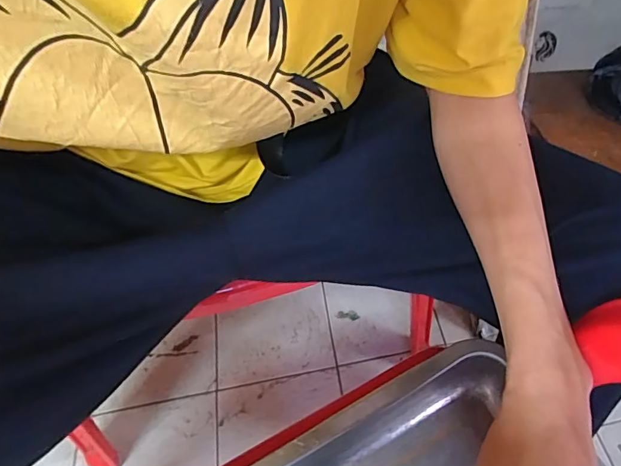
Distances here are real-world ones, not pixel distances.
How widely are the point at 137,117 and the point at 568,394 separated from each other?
30.1cm

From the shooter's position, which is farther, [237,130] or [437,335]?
[437,335]

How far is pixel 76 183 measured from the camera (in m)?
0.414

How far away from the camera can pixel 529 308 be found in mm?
250

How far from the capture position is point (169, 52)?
243 mm

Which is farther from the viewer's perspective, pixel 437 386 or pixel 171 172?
pixel 171 172

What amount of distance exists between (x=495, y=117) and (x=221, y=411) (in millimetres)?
661

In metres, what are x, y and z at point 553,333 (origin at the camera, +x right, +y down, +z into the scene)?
(0.140, 0.059, 0.243)

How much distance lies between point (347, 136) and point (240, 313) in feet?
1.855

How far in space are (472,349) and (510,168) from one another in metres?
0.136

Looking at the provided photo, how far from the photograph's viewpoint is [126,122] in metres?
0.311

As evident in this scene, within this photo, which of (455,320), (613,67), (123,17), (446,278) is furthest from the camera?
(455,320)

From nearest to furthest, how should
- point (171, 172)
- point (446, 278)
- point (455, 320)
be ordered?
point (446, 278) → point (171, 172) → point (455, 320)

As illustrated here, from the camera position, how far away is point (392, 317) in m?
0.867

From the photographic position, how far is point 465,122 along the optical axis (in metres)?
0.321

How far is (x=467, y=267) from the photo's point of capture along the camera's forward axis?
1.239 ft

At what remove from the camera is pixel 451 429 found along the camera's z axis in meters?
0.334

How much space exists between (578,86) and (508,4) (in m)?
0.437

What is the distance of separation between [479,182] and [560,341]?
0.118 metres

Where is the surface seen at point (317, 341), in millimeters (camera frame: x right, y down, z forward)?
(22, 199, 851)

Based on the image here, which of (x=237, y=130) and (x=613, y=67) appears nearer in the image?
(x=237, y=130)

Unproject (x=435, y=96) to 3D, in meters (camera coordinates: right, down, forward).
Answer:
(0.100, -0.107, 0.354)

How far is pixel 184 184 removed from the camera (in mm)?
449
